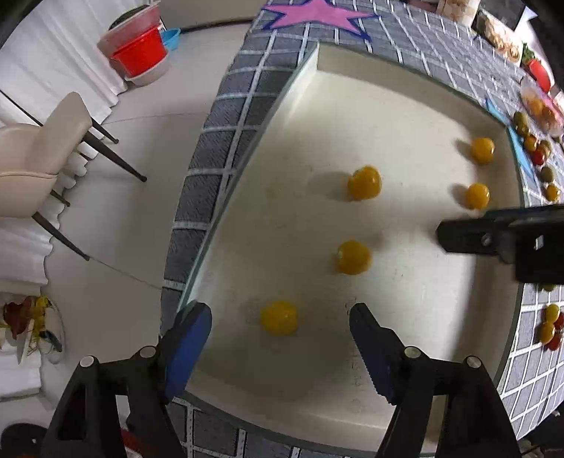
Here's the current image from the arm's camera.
Which one is more in the foreground, pixel 91,325 or the cream square tray @ 407,114?
Answer:
cream square tray @ 407,114
From this vantage point, how far off is pixel 372,162? Measure in cm. Number only.
Answer:
15.6
I want to know how far pixel 368,121 is from the camera. Measure in cm. Number only.
Answer:
16.8
Please report the distance between the lens and pixel 212,202. Measure in cm. Number only.
Answer:
15.7
Tell me the distance between the cream square tray @ 407,114 and pixel 212,202. Measure in cm. Number only.
Answer:
18.7
Distance of pixel 340,246 relative to pixel 372,162? Measure in cm. Number only.
Answer:
7.4
